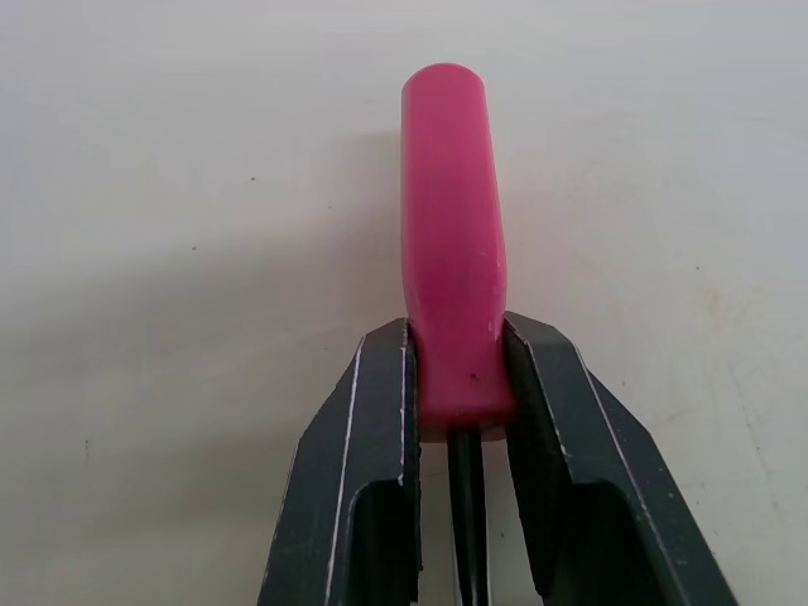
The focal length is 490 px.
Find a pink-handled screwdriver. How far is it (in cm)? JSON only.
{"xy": [451, 226], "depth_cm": 9.5}
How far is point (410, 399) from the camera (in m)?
0.070
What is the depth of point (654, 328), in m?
0.106
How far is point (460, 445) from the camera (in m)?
0.080
